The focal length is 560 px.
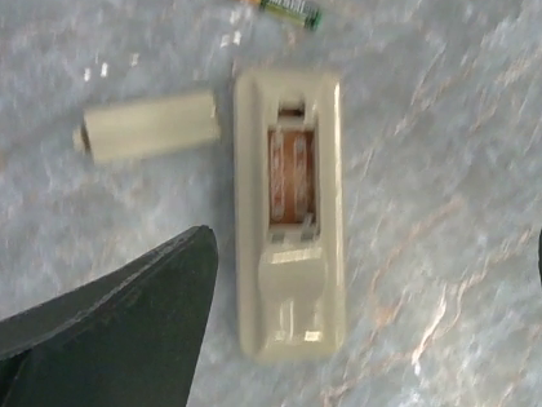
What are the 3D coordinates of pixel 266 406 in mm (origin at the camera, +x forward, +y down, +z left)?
(275, 95, 1)

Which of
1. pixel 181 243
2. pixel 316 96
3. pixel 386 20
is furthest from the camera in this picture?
pixel 386 20

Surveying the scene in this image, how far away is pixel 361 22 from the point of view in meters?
0.272

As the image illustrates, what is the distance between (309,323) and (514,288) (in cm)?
11.3

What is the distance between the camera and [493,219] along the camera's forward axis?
278 mm

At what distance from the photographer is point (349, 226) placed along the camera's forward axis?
27.4 centimetres

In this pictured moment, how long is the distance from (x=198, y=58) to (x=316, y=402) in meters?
0.173

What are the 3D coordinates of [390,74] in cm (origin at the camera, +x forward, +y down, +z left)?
(27.3, -6.5, -6.0)

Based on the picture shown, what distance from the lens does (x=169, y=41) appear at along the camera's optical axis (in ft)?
0.880

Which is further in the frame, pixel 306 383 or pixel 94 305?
pixel 306 383

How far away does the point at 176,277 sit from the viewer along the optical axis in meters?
0.126

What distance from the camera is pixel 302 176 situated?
251 mm

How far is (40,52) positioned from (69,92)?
0.068 feet

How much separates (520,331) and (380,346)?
0.077 meters

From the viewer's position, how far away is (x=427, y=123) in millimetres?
275

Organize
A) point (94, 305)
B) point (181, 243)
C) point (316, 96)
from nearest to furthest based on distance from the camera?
point (94, 305)
point (181, 243)
point (316, 96)

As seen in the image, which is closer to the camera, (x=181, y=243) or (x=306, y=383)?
(x=181, y=243)

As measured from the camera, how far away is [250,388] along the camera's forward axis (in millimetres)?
274

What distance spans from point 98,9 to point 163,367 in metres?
0.197

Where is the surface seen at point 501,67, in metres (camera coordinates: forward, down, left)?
(0.276, -0.072, -0.121)

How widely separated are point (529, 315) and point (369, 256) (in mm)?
94

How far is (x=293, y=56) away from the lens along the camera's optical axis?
10.66 inches

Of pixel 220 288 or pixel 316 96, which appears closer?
pixel 316 96
